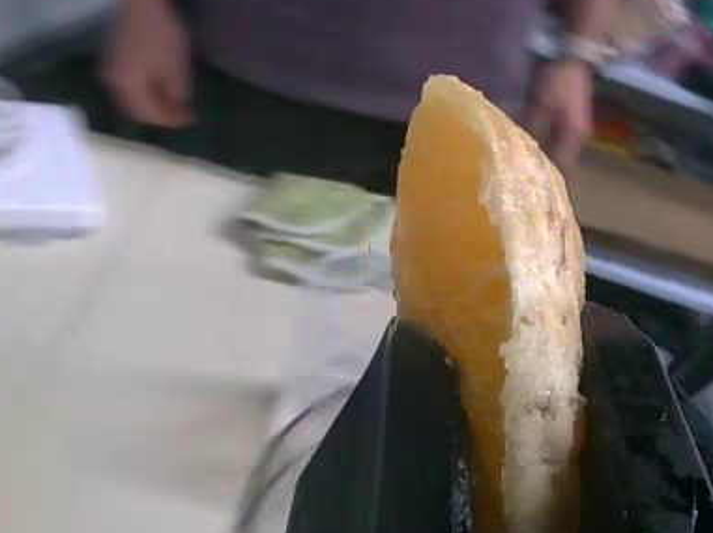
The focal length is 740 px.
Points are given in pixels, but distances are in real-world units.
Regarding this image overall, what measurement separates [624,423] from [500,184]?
2.6cm

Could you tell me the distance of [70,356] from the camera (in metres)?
0.47

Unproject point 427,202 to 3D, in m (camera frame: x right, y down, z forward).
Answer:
(0.008, -0.007, 0.082)

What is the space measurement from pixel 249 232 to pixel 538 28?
1.314ft

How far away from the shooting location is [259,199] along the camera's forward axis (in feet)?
2.07

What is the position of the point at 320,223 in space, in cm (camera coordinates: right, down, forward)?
(-3.0, -3.7, 62.3)

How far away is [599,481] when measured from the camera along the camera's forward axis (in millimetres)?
64

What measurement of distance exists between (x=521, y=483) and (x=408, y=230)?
0.102ft

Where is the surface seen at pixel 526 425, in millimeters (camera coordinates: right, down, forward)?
(16, 15, 68)

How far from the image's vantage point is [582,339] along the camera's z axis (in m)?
0.08

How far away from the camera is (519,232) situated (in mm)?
72

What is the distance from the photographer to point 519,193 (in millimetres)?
74

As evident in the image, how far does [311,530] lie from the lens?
0.06 meters

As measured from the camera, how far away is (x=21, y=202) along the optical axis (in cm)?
55.8

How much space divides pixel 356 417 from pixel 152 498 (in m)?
0.36

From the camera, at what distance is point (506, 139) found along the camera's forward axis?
0.257 ft

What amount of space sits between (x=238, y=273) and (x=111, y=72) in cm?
31.4
